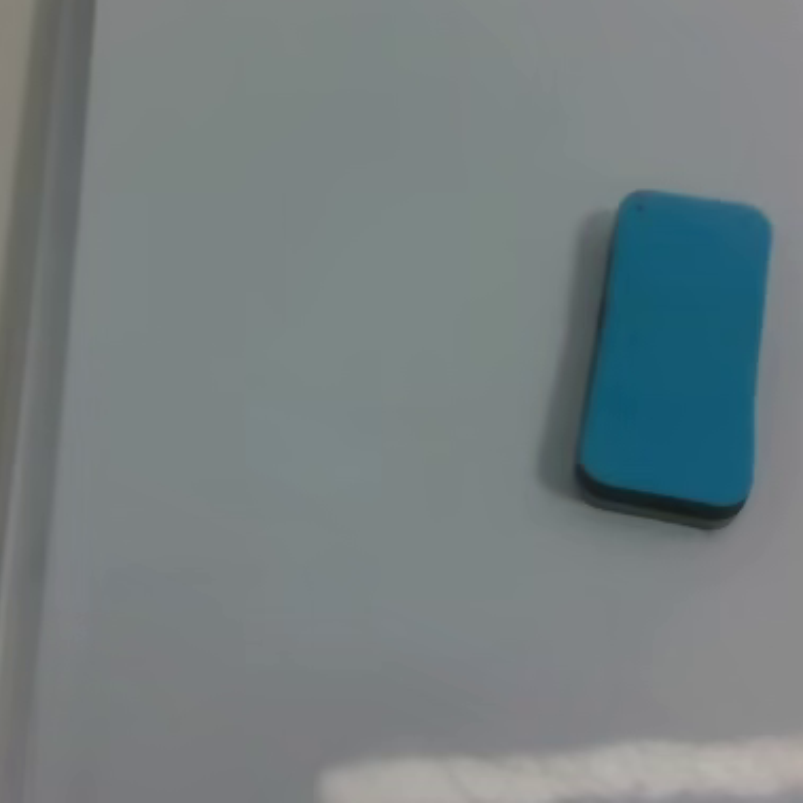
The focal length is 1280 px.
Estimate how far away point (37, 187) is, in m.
0.42
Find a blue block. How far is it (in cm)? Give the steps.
Location: (666, 437)
Opposite edges: (658, 514), (703, 199)
Apparent size = sqrt((703 - 658)^2 + (514 - 199)^2) = 318 px
Actual size ≈ 10.2 cm
Depth = focal length * actual size / apparent size = 1280 * 10.2 / 318 = 41.1 cm
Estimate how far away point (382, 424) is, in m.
0.39
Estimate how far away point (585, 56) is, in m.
0.44
